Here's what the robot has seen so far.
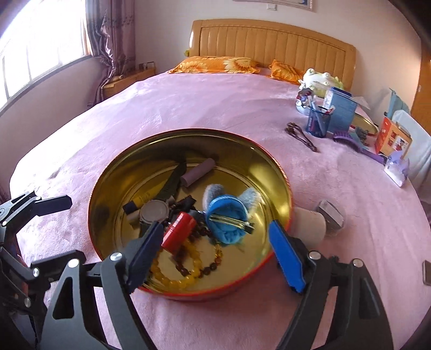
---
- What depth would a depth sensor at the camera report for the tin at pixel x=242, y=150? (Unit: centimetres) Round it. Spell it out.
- Twenty-nine centimetres
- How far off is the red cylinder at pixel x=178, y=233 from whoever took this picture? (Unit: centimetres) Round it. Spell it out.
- Nineteen centimetres
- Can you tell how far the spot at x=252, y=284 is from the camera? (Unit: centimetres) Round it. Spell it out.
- Eighteen centimetres
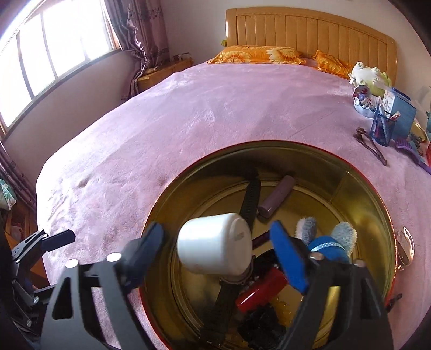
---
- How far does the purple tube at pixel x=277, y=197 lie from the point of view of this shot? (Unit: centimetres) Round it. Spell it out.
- Twenty-two centimetres
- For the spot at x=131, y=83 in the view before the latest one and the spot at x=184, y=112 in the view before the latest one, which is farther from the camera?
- The spot at x=131, y=83 in the view before the latest one
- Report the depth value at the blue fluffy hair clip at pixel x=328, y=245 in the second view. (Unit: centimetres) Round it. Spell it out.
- Thirteen centimetres
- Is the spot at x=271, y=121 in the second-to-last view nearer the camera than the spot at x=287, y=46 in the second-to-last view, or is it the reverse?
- The spot at x=271, y=121 in the second-to-last view
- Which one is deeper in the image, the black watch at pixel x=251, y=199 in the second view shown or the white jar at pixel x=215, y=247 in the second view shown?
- The black watch
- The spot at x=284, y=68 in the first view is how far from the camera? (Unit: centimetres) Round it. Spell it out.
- One hundred seven centimetres
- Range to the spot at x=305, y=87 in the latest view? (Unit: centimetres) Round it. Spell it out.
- Fifty-four centimetres
